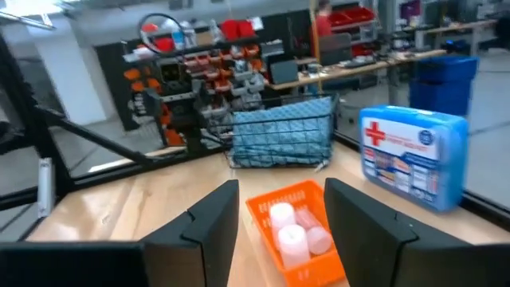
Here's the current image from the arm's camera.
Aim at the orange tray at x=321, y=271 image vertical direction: Down
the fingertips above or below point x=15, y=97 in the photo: Below
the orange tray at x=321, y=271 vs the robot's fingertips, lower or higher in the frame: Lower
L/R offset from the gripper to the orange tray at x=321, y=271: 0.059 m to the right
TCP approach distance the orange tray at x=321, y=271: 0.113 m
